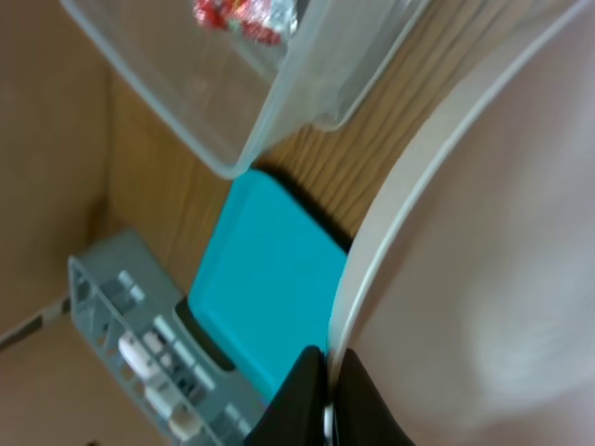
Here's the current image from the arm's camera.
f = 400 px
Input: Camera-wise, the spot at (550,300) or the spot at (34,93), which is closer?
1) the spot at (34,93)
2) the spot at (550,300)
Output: 2) the spot at (550,300)
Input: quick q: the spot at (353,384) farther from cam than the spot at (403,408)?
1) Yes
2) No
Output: 2) No
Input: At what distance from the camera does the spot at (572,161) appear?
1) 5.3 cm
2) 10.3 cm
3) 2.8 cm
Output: 2) 10.3 cm
